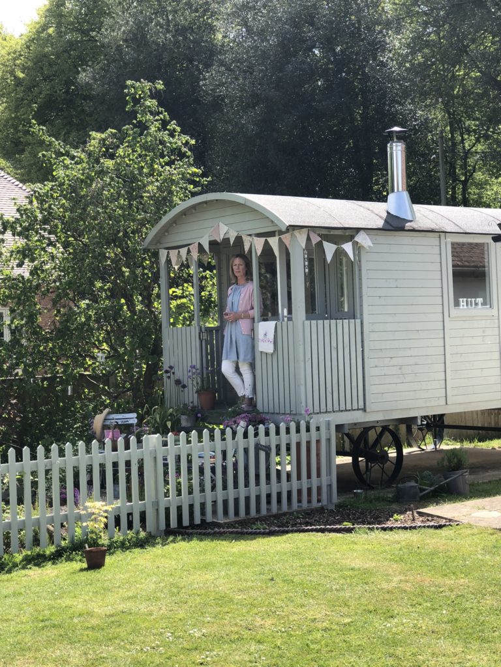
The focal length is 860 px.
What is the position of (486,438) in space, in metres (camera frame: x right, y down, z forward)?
(4.63, 2.07, 16.89)

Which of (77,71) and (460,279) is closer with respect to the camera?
(460,279)

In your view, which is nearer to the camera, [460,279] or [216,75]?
[460,279]

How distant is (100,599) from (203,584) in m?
0.77

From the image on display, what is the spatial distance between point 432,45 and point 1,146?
61.0 feet

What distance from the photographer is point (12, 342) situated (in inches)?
534

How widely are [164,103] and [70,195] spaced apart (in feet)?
56.9

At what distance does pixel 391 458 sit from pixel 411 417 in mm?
2716

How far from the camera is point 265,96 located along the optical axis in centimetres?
2784

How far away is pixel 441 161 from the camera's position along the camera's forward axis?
28.4 metres

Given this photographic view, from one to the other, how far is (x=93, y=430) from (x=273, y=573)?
5.34 metres

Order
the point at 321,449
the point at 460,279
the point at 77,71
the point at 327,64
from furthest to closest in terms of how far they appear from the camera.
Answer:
the point at 77,71, the point at 327,64, the point at 460,279, the point at 321,449

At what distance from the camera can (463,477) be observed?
10406 mm

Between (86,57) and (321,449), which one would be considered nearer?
(321,449)

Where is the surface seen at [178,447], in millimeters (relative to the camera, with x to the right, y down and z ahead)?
(-737, 1165, 8805)

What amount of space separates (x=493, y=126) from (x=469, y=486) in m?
20.7

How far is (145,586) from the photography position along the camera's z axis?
642 cm

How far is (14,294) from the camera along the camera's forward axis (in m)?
13.7

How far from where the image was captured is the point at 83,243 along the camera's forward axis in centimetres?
1398

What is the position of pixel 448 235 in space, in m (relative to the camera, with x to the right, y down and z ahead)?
(2.78, -1.38, 12.07)

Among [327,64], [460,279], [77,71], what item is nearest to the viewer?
[460,279]

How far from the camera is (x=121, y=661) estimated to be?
4.90 meters

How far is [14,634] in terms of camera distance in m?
5.42
